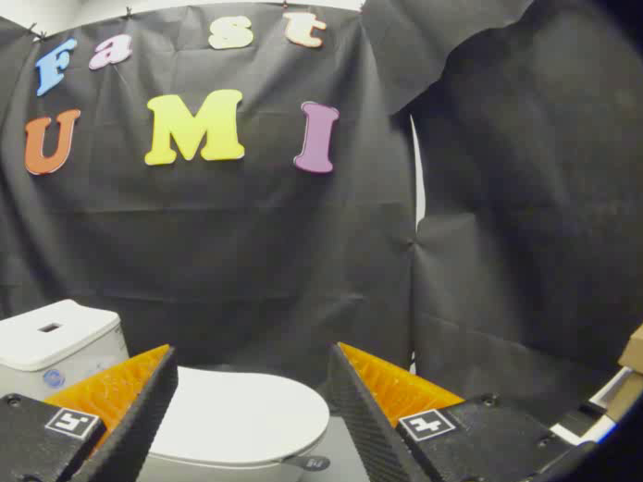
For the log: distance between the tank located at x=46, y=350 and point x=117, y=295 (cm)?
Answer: My estimate is 81.3 cm.
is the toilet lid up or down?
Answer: Down
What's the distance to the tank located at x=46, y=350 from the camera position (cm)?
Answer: The tank located at x=46, y=350 sits about 30.6 cm away.
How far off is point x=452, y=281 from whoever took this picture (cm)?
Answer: Roughly 84.5 cm from the viewpoint.
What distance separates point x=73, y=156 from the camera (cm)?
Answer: It's about 88.8 cm away.
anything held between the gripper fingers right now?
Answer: No, nothing is held.
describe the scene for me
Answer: A gripper with two orange-padded fingers points toward a white toilet with its tank on the left. Behind it hangs a dark, creased backdrop with colorful letters spelling "Fast UMI". Part of a tan, box-like object shows at the right edge.
